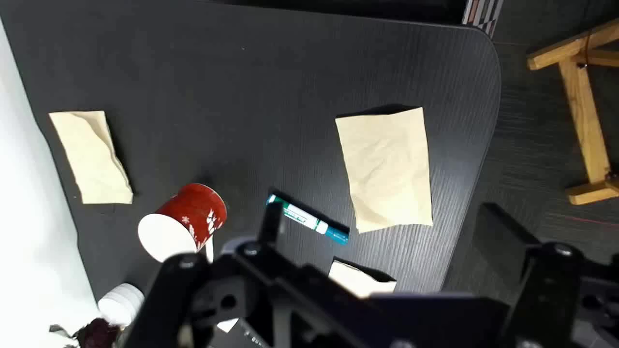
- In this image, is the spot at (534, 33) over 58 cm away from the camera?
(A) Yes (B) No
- A
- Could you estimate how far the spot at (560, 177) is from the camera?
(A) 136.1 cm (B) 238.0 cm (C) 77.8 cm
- A
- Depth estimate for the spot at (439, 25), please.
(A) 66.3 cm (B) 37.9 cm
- B
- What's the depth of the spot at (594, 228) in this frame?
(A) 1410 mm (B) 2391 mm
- A
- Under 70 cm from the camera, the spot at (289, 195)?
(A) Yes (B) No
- A
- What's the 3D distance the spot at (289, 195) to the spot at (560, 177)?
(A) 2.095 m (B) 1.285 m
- B
